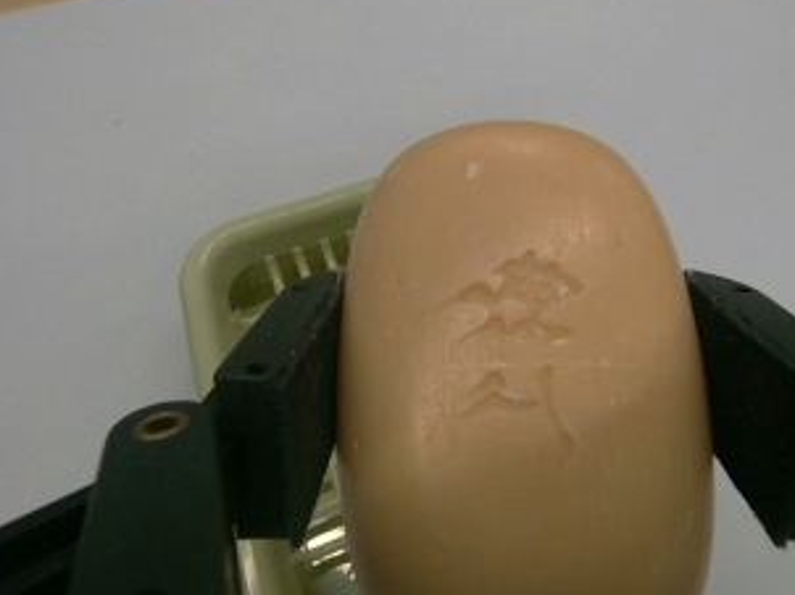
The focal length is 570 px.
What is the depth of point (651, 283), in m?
0.081
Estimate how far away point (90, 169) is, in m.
0.219
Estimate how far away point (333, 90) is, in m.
0.243
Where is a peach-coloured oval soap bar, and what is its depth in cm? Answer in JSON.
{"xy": [525, 417], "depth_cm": 7.1}
